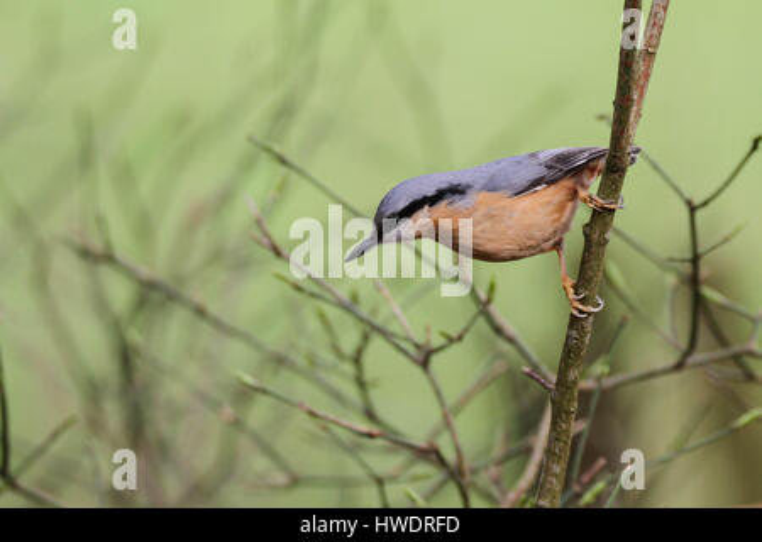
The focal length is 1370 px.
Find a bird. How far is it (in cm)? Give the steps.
Position in the image: (498, 207)
Edges: (373, 221), (620, 200)
Apparent size = √((620 − 373)² + (221 − 200)²) = 248 px
Physical size ≈ 10.5 cm
Depth = focal length × physical size ÷ apparent size = 1370 × 10.5 ÷ 248 = 58.0 cm
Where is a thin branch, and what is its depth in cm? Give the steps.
Position in the image: (204, 315)
Edges: (68, 241), (349, 400)
Apparent size = √((349 − 68)² + (400 − 241)²) = 323 px
Physical size ≈ 18.4 cm
Depth = focal length × physical size ÷ apparent size = 1370 × 18.4 ÷ 323 = 78.0 cm
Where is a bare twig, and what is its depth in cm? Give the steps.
Position in the image: (530, 463)
Edges: (510, 507), (549, 403)
Apparent size = √((549 − 510)² + (507 − 403)²) = 111 px
Physical size ≈ 5.7 cm
Depth = focal length × physical size ÷ apparent size = 1370 × 5.7 ÷ 111 = 70.4 cm
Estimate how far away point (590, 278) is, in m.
0.522
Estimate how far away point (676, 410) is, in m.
1.031
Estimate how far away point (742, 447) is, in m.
1.001
